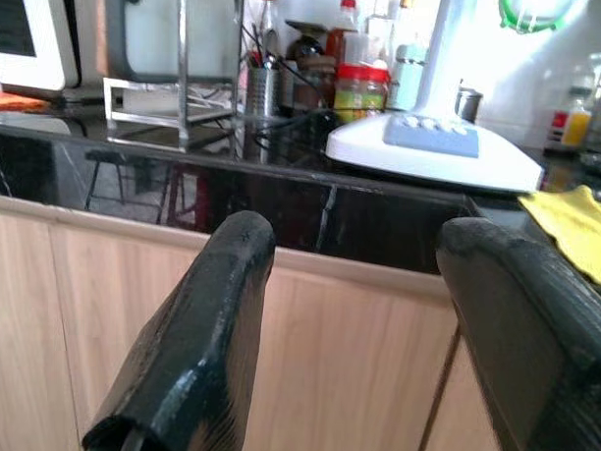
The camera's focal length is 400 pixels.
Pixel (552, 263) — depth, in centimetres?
6.8 centimetres
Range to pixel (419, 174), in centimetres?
42.2 centimetres
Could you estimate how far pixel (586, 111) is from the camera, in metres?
0.770 metres
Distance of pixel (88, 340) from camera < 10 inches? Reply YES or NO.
NO
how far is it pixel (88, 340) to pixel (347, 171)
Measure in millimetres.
463 millimetres
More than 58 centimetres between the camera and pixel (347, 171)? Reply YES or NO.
NO
